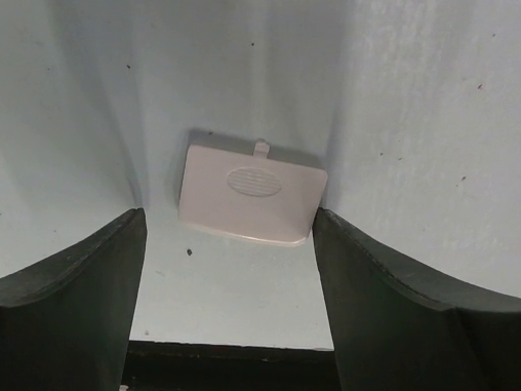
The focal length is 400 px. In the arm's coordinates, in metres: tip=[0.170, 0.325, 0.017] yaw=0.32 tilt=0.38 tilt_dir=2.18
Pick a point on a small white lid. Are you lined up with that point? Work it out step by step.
Small white lid: at (253, 197)
Spot straight below the gripper: (230, 212)
Error right in the image ≈ 0.009 m
Error up in the image ≈ 0.008 m
Image right, in the arm's axes = (cos(yaw), sin(yaw)) = (cos(0.32), sin(0.32)) = (0.949, 0.315)
Image up, in the arm's axes = (-sin(yaw), cos(yaw)) = (-0.315, 0.949)
Move = error right * image right + error up * image up = 0.009 * (0.949, 0.315) + 0.008 * (-0.315, 0.949) = (0.006, 0.010) m
New position = tip + move = (0.170, 0.325) + (0.006, 0.010) = (0.176, 0.335) m
Distance to move = sqrt(0.006^2 + 0.010^2) = 0.012 m
Lined up (within 0.02 m)? 0.012 < 0.02, so yes
